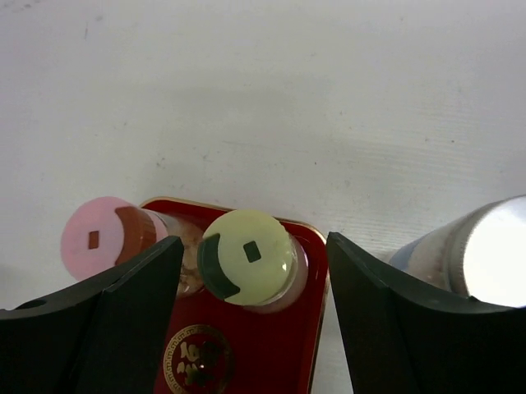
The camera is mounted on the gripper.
1. Lateral offset, tool tip to the silver-lid jar near column 493, row 254?
a: 8 cm left
b: 8 cm right
b
2. whats the distance gripper tips -> the red tray near column 246, row 361
a: 46 cm
b: 14 cm
c: 25 cm
b
3. Should the TCP slide left or right to align with the pink-lid jar near column 97, row 238?
a: left
b: right
a
4. The yellow-lid jar near column 246, row 258: nearer than 3 cm to the end effector's fingertips?
a: Yes
b: No
a
